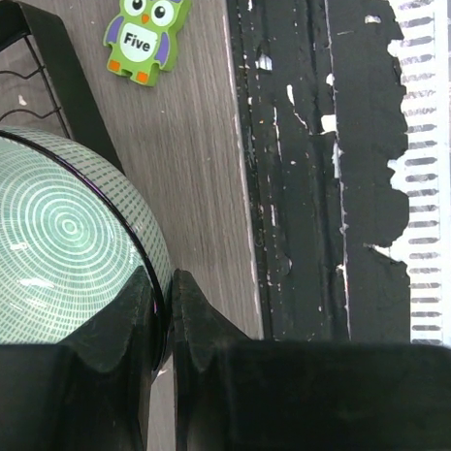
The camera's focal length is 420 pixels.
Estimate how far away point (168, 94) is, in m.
0.33
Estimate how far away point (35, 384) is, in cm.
3.2
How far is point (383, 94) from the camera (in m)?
0.28
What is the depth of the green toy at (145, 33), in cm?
32.1
